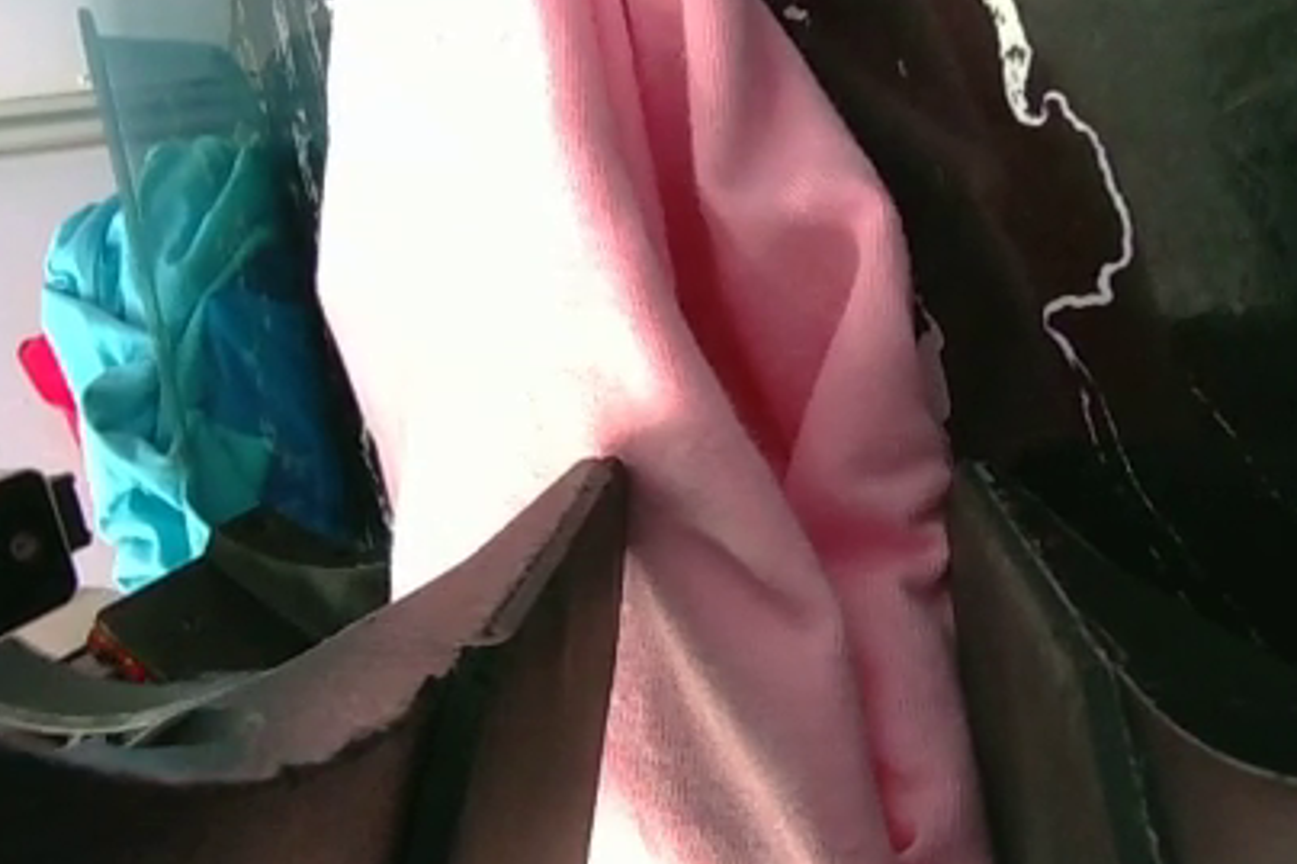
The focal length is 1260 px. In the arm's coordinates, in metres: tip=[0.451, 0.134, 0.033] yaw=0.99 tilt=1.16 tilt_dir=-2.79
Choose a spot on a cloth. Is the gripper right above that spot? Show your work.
Cloth: at (582, 130)
Going straight down, the gripper lands at: (784, 492)
Gap right in the picture ≈ -0.026 m
Gap up in the picture ≈ 0.041 m
Picture right, in the arm's axes = (cos(yaw), sin(yaw)) = (cos(0.99), sin(0.99)) = (0.549, 0.836)
Picture up, in the arm's axes = (-sin(yaw), cos(yaw)) = (-0.836, 0.549)
Move = gap right × picture right + gap up × picture up = -0.026 × (0.549, 0.836) + 0.041 × (-0.836, 0.549) = (-0.049, 0.001) m
New position = tip + move = (0.451, 0.134) + (-0.049, 0.001) = (0.402, 0.135) m
Length of the move = √((-0.049)² + 0.001²) = 0.049 m
Lined up (within 0.02 m)? 0.049 ≥ 0.02, so no
